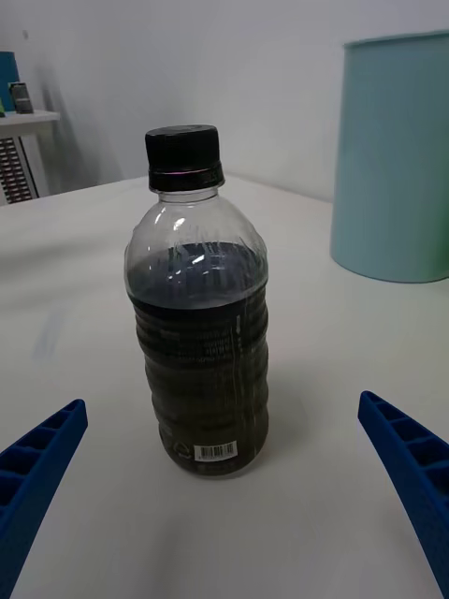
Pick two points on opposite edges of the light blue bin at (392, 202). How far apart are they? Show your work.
True size ≈ 21.7 cm
Edge pixels: (389, 37), (389, 280)
Size in pixels = 280 − 37 = 243 px
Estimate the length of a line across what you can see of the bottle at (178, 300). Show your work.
True size ≈ 6.0 cm
Edge pixels: (131, 300), (264, 300)
Size in pixels = 264 − 131 = 133 px
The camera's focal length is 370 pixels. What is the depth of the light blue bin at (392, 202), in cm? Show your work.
Depth = focal length × true size ÷ size in pixels = 370 × 21.7 ÷ 243 = 33.0 cm
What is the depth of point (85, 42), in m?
1.21
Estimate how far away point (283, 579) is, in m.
0.17
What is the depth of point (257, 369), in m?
0.18
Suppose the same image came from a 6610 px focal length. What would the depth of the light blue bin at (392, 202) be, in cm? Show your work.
Depth = focal length × true size ÷ size in pixels = 6610 × 21.7 ÷ 243 = 590.3 cm
